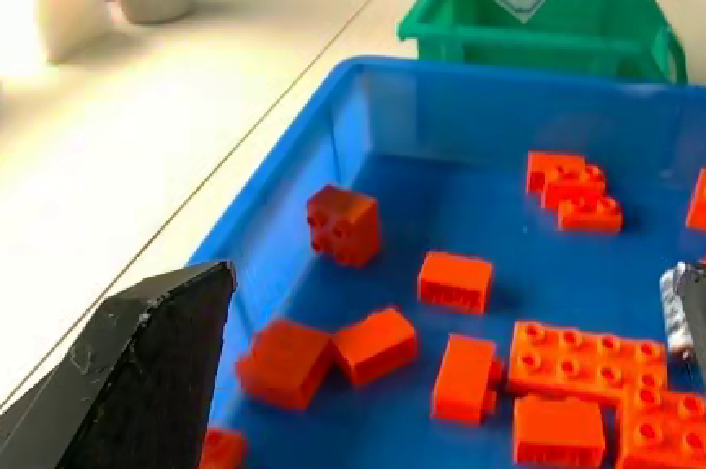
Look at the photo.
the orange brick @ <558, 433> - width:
3.0cm.
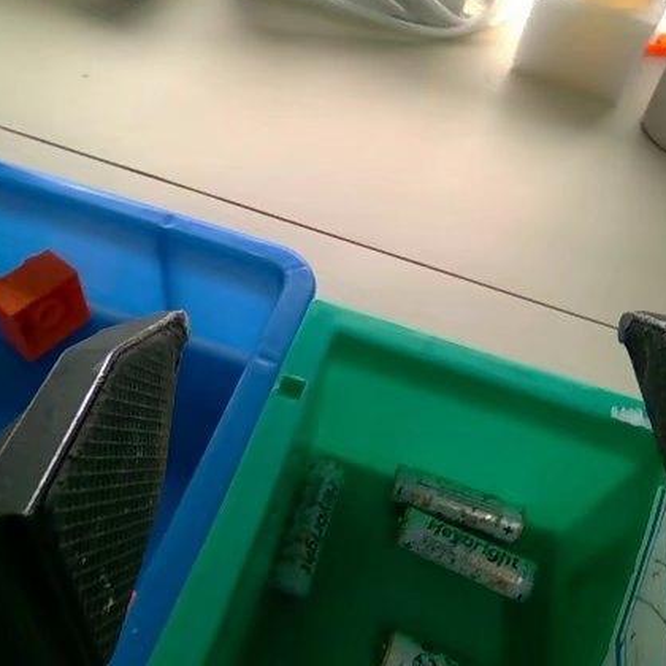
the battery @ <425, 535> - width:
1.3cm.
